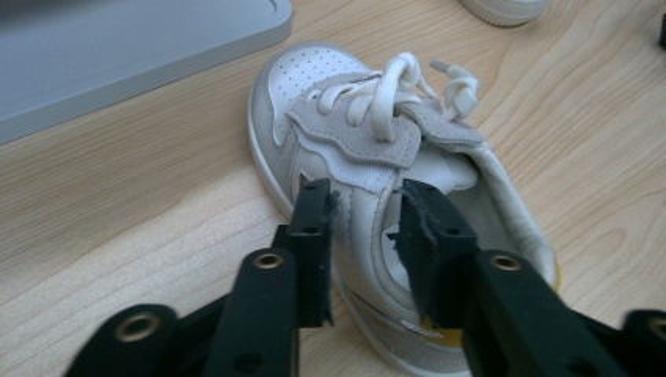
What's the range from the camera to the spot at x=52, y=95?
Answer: 16.7 centimetres
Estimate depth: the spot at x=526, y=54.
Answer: 24.0 centimetres
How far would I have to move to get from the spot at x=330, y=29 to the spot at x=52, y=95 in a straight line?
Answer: 16.2 centimetres
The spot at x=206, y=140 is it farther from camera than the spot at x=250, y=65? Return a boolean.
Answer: false
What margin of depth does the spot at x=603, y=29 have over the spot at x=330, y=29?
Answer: 3.7 centimetres
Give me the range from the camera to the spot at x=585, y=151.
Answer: 20.3 centimetres
